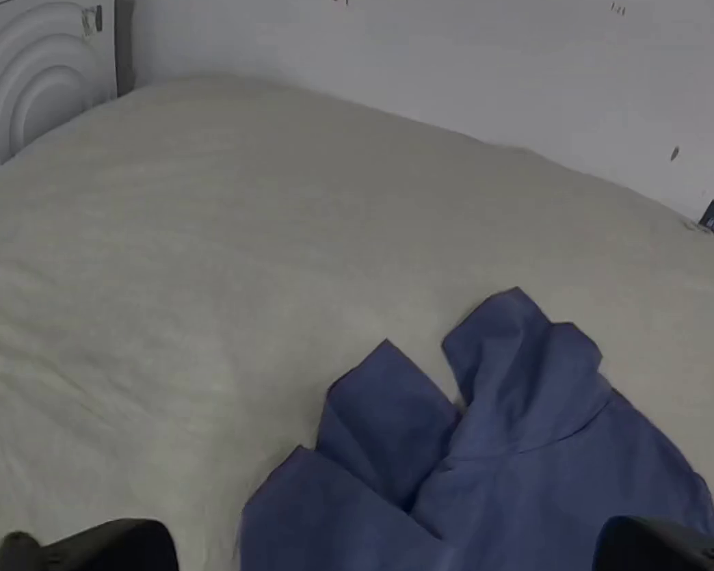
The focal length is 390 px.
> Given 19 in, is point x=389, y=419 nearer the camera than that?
Yes
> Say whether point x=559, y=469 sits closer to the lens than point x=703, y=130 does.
Yes
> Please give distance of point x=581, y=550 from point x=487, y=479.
4.0 in
